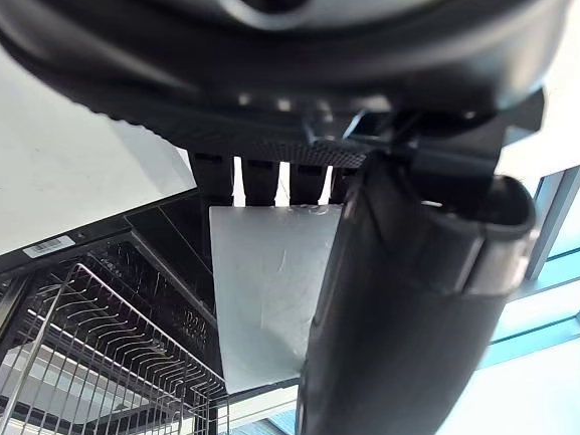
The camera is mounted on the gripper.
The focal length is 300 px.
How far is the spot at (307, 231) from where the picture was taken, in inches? 4.5 inches
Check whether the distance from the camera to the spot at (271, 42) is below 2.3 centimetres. no
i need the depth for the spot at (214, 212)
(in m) 0.113 metres
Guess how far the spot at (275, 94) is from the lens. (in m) 0.050 metres
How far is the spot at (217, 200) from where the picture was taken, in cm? 12.6 centimetres
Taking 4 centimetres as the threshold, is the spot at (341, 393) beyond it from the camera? yes
